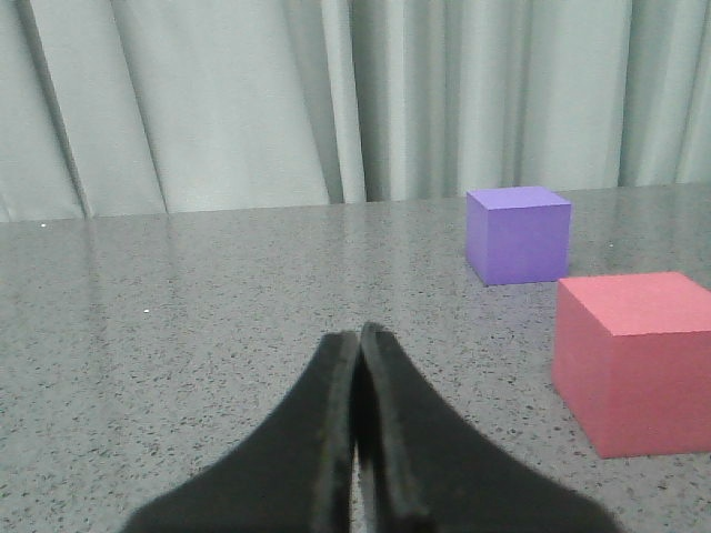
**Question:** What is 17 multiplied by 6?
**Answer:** 17 multiplied by 6 is 102.

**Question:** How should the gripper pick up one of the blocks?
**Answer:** Open the jaws wide enough, line them up with two opposite flat sides of the block, and close gently before lifting straight up.

**Question:** Estimate depth: the pink-red cube at column 636, row 360. Use a full sentence.
**Answer:** The pink-red cube at column 636, row 360 lies at roughly 0.218 m from the camera.

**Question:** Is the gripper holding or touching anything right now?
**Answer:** No, the gripper does not appear to be holding or touching anything.

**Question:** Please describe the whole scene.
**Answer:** A dark gripper reaches in from the bottom of the view over a grey speckled surface. Two plain blocks, one pinkish-red and one purple, sit on the right side. Pale curtain-like folds hang in the background.

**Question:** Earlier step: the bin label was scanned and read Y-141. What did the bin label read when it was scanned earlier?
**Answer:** The bin label read Y-141.

**Question:** Report the depth value at the purple cube at column 519, row 233. Use a full sentence.
**Answer:** The purple cube at column 519, row 233 is at a depth of 0.395 m.

